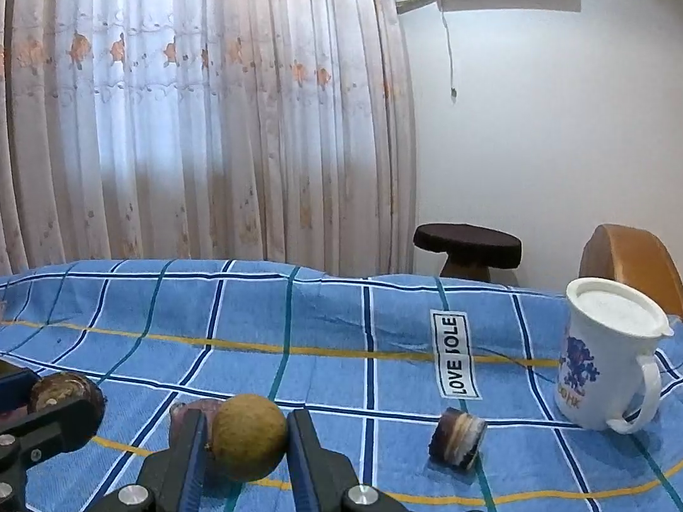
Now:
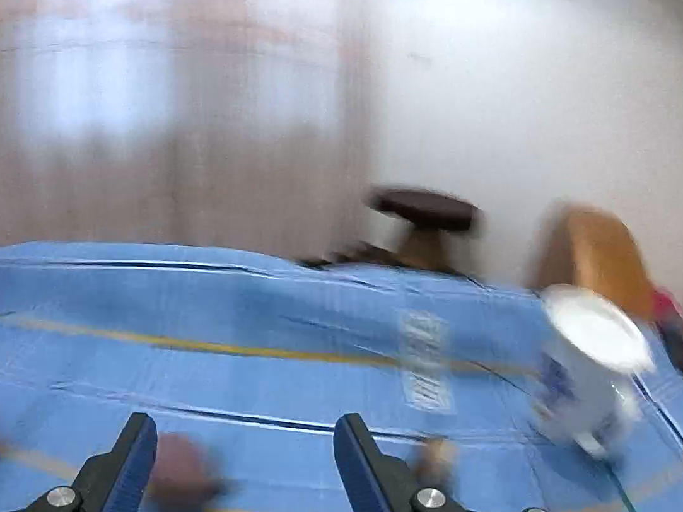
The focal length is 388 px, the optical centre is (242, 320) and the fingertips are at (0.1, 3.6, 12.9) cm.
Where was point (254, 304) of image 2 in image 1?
[292, 307]
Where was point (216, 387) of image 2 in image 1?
[257, 380]
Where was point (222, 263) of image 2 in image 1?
[262, 272]
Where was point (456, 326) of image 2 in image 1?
[485, 322]
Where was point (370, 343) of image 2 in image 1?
[402, 339]
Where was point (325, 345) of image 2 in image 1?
[360, 342]
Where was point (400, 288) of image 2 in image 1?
[430, 289]
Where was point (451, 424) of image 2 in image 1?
[480, 409]
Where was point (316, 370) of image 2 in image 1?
[352, 364]
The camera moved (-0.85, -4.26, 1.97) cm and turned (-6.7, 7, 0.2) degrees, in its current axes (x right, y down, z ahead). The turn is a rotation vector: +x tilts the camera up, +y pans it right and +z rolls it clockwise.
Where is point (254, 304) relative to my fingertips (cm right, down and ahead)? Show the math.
Same point in image 1: (292, 307)
Lens distortion: small
Corrected for the turn = (292, 307) rotated by (6.7, -7, -0.2) degrees = (244, 261)
Parallax in y = 261 - 304 = -43 px
Pixels from centre = 261 - 320 = -59 px
Depth = (focal length * move down - pixels from centre * move ahead) / parallax = (388 * (-4.26) - (-59) * 1.97) / (-43) = (-1652.88 - (-116.23)) / (-43) = -1536.65 / (-43) = 35.7 cm
Right of the camera = (x - centre x) * depth / focal length = (254 - 242) * 35.7 / 388 = 1.1 cm
Down from the camera = (y - centre y) * depth / focal length = (304 - 320) * 35.7 / 388 = -1.5 cm
Offset = (right, down, depth) - fingertips = (1.1, -1.5, 35.7) - (0.1, 3.6, 12.9) = (1.0, -5.1, 22.8) cm
Is that point where the fingertips would close? no
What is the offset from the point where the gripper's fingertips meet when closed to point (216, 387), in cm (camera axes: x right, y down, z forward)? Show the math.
Same point in image 1: (257, 380)
Lens distortion: small
Corrected for the turn = (257, 380) rotated by (6.7, -7, -0.2) degrees = (210, 334)
Parallax in y = 334 - 387 = -53 px
Pixels from centre = 334 - 320 = 14 px
Depth = (focal length * move down - pixels from centre * move ahead) / parallax = (388 * (-4.26) - 14 * 1.97) / (-53) = (-1652.88 - 27.58) / (-53) = -1680.46 / (-53) = 31.7 cm
Right of the camera = (x - centre x) * depth / focal length = (216 - 242) * 31.7 / 388 = -2.1 cm
Down from the camera = (y - centre y) * depth / focal length = (387 - 320) * 31.7 / 388 = 5.5 cm
Offset = (right, down, depth) - fingertips = (-2.1, 5.5, 31.7) - (0.1, 3.6, 12.9) = (-2.2, 1.9, 18.8) cm
Is that point where the fingertips would close? no
